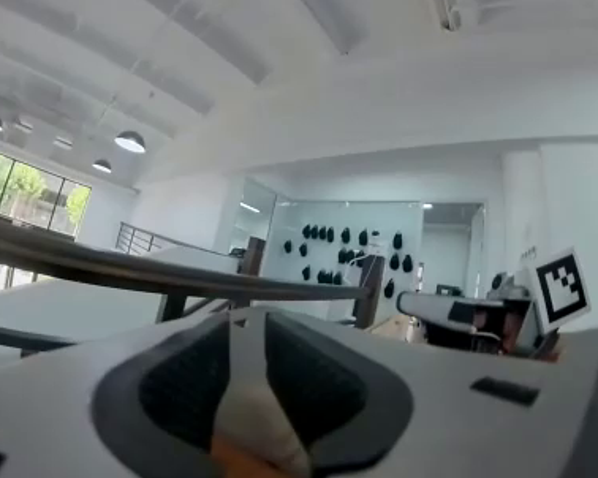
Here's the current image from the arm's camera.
If I'm looking through this camera, how far away is point (427, 135)? Answer in m. Digits only. 1.82
How far away does point (223, 182) sit from the point where this was shot? Answer in m. Digits only. 3.55
Less than 4.1 m between the lens and point (217, 41)? Yep
Between point (271, 2) and point (223, 160), how much farther out is the latter? Answer in m. Digits only. 1.47
For point (116, 125) and point (239, 110), how much farther from the camera is the first? Answer in m. Digits only. 0.67
